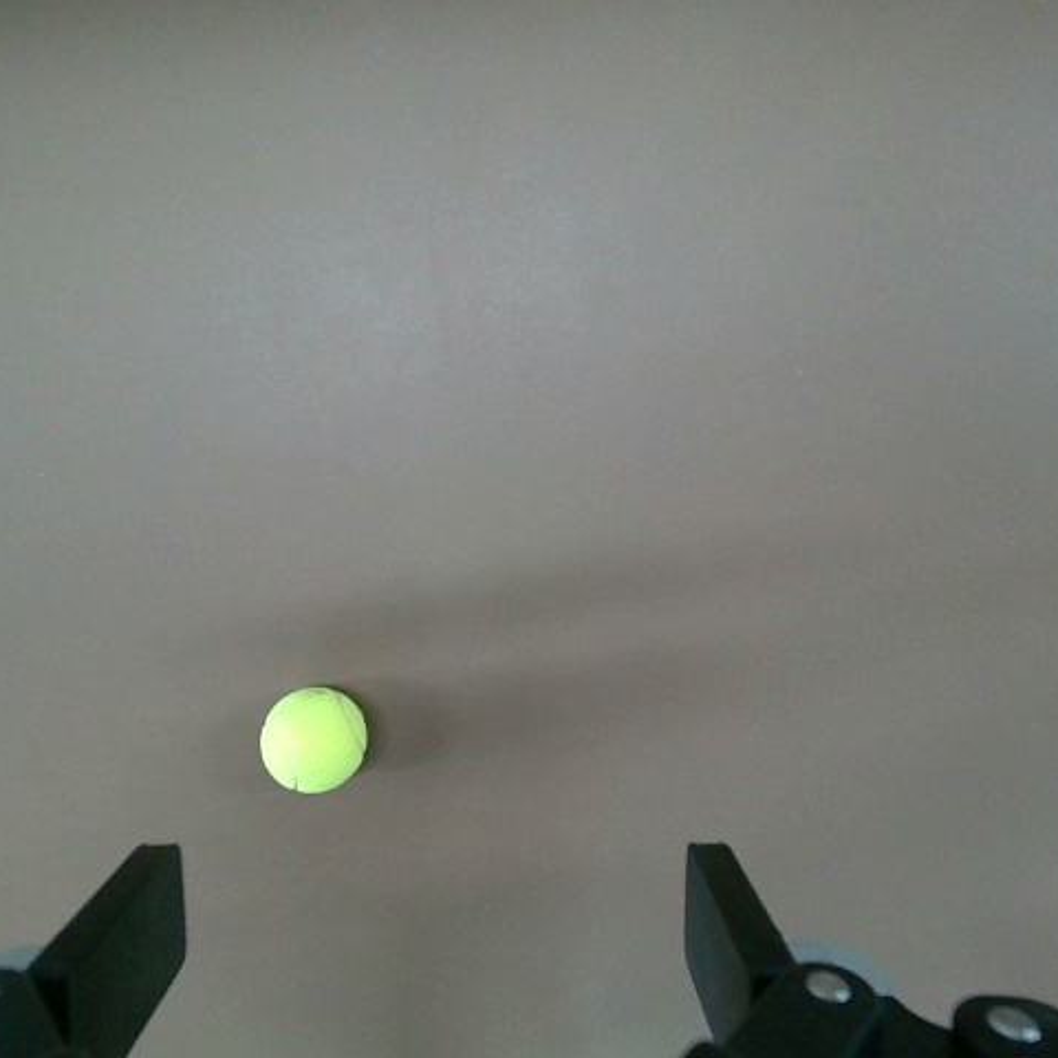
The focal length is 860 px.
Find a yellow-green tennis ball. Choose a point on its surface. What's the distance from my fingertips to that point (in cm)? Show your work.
Where the fingertips would meet: at (438, 861), depth ≈ 16.4 cm
Yellow-green tennis ball: at (316, 728), depth ≈ 52.9 cm
Ahead = object depth − fingertip depth = 52.9 − 16.4 = 36.5 cm
Right of the fingertips ≈ -9.8 cm
Down from the fingertips ≈ 5.5 cm
Straight-line distance = √(ahead² + right² + down²) = √(36.5² + (-9.8)² + 5.5²) = 38.2 cm
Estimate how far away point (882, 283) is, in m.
0.55
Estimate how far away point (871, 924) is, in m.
0.61
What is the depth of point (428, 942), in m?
0.61
